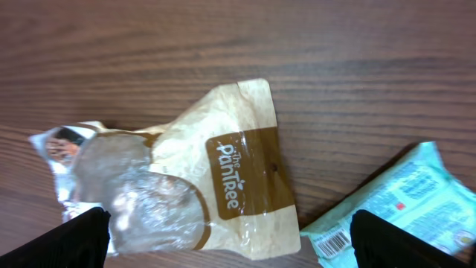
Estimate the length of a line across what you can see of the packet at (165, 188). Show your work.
Actual size ≈ 21.3 cm
Endpoints: (65, 210), (282, 163)
Apparent size = √((282 − 65)² + (210 − 163)²) = 222 px
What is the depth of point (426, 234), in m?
0.180
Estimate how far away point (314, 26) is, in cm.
20.9
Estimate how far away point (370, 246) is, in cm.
8.2
